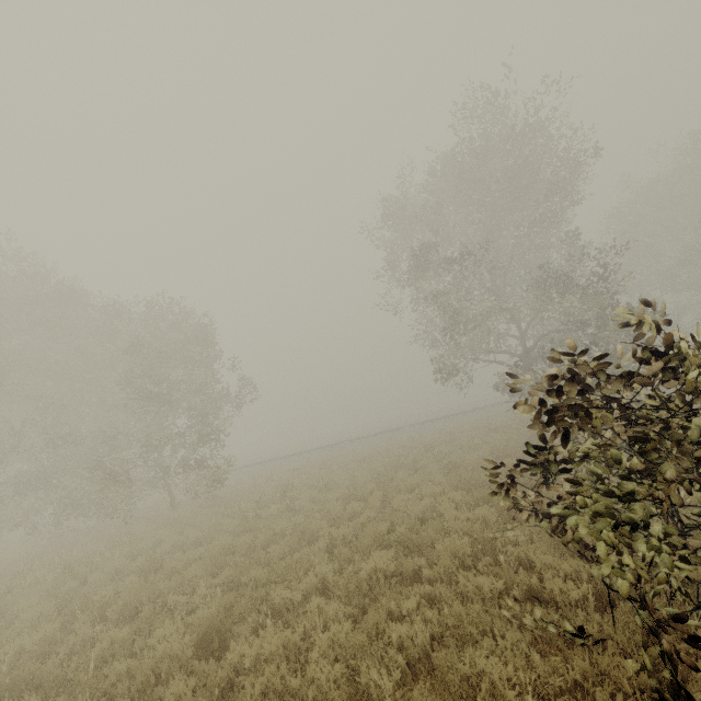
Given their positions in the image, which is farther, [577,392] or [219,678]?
[219,678]

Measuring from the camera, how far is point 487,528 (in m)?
7.06

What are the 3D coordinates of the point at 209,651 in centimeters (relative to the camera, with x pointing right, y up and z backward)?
(-224, -480, -559)

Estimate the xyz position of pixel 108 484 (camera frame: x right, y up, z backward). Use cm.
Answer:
(-1105, -614, -1603)

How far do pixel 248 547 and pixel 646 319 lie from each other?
1063 cm

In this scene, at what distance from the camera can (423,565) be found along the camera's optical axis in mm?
6707

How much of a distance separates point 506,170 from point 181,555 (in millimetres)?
21053

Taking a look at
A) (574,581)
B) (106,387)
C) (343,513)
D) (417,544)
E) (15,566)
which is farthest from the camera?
(106,387)

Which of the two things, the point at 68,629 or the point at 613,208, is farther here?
the point at 613,208

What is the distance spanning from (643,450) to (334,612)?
16.7 ft

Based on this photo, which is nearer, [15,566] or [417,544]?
[417,544]

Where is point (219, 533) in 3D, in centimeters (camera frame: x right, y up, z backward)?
(-461, -646, -1234)

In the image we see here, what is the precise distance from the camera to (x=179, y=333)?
19594 mm

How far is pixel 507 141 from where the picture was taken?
54.1ft

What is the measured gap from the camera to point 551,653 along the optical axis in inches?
171

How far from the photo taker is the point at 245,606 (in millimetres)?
6535

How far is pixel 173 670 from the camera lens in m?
5.04

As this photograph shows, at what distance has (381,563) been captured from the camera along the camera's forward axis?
6.50 metres

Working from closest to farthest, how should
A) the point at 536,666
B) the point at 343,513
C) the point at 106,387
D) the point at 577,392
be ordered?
1. the point at 577,392
2. the point at 536,666
3. the point at 343,513
4. the point at 106,387

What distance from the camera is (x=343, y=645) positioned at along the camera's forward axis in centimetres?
452

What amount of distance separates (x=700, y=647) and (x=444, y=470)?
1206 cm

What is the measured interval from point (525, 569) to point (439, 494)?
15.5ft
